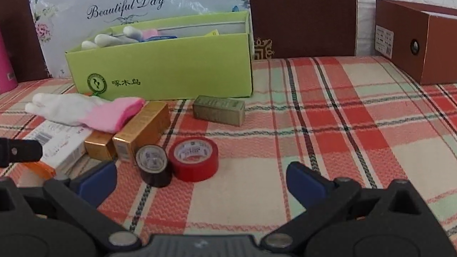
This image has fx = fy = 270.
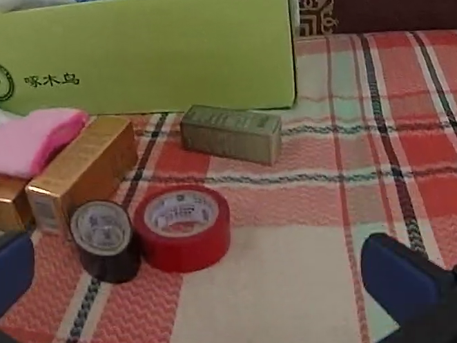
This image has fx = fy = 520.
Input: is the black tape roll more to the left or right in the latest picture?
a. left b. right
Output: a
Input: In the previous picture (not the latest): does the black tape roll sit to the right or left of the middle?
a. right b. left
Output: b
